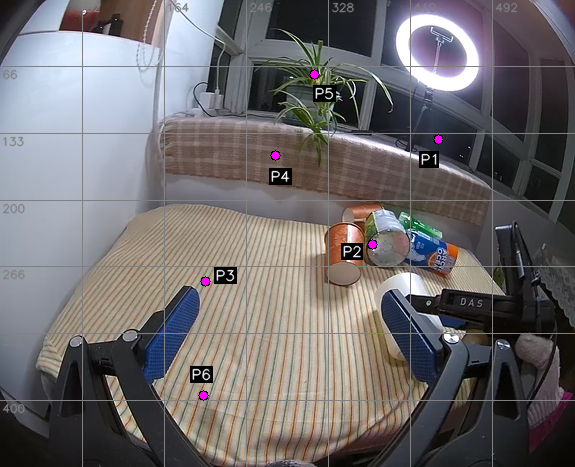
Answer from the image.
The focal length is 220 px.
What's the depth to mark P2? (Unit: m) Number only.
0.355
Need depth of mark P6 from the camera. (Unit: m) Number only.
0.150
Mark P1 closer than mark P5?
no
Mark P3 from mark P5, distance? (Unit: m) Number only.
0.547
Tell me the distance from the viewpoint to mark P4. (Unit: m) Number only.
0.453
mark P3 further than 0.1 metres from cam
yes
